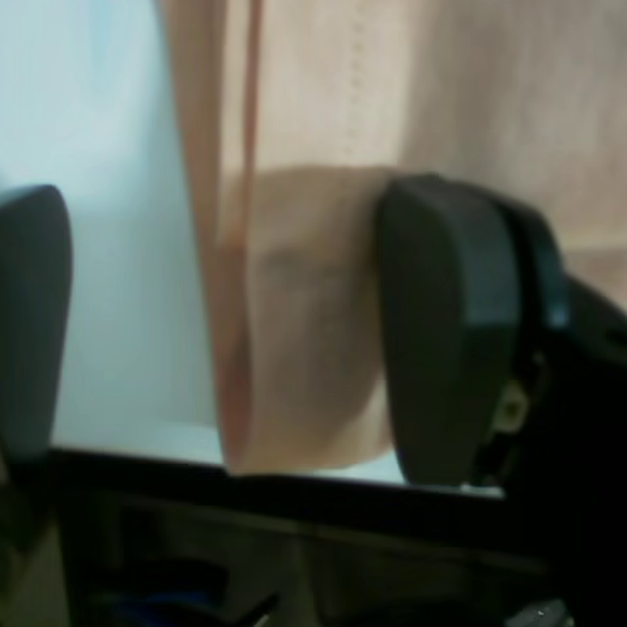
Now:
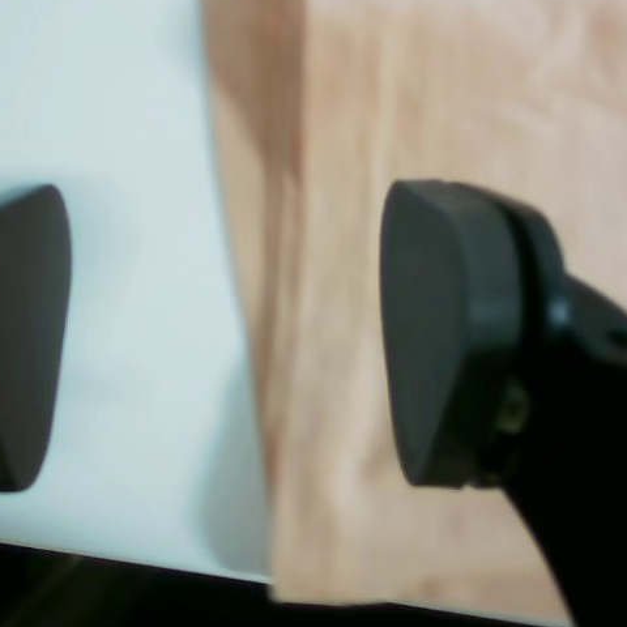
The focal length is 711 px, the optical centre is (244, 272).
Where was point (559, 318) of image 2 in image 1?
on the gripper
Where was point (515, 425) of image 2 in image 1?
on the gripper
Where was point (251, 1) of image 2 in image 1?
out of view
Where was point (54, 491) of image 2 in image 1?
out of view
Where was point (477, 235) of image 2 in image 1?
on the gripper
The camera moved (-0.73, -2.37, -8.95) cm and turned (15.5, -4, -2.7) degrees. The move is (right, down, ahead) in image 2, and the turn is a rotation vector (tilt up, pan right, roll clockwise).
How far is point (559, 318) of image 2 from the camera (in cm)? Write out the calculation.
Match in image 1: it moves with the camera, so can't triangulate
Depth ≈ 7.7 cm
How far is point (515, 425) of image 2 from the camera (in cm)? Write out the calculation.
Match in image 1: it moves with the camera, so can't triangulate
Depth ≈ 8.4 cm
